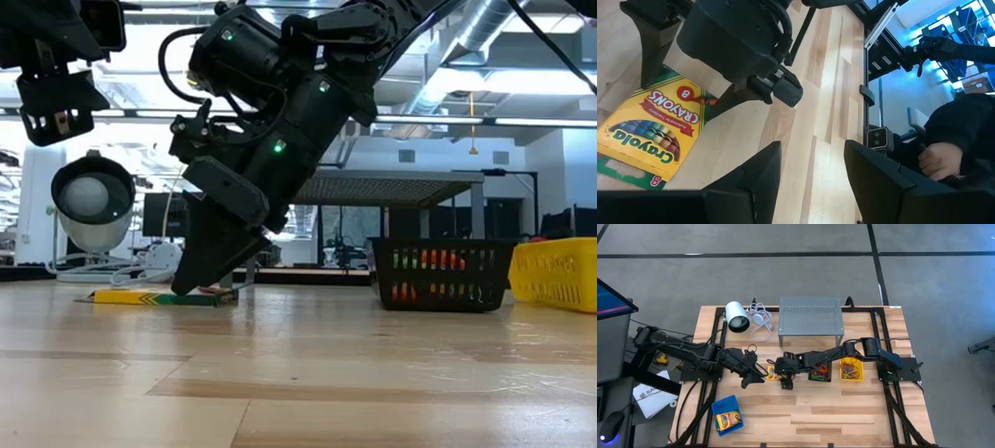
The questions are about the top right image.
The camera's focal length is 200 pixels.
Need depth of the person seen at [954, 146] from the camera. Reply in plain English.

I'd estimate 44.7 cm.

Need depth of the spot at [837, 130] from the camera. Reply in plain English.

I'd estimate 38.3 cm.

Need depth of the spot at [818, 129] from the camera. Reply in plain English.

I'd estimate 35.1 cm.

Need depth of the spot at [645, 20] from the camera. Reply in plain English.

I'd estimate 14.4 cm.

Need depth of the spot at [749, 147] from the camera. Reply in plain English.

I'd estimate 25.7 cm.

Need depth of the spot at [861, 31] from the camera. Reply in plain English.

I'd estimate 61.3 cm.

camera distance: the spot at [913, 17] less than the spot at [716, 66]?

No.

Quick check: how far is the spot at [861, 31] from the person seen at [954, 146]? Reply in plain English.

I'd say 39.8 cm.

